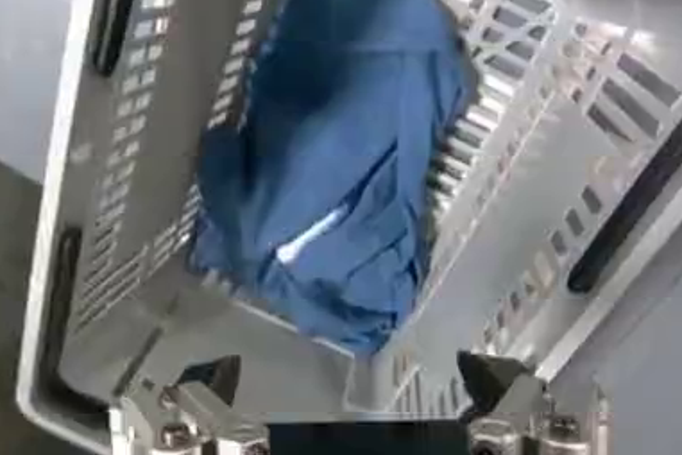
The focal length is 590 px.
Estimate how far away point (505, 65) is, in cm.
43.5
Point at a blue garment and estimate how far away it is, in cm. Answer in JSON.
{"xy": [360, 85], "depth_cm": 43.9}
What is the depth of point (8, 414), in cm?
40.1
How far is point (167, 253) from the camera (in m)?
0.49
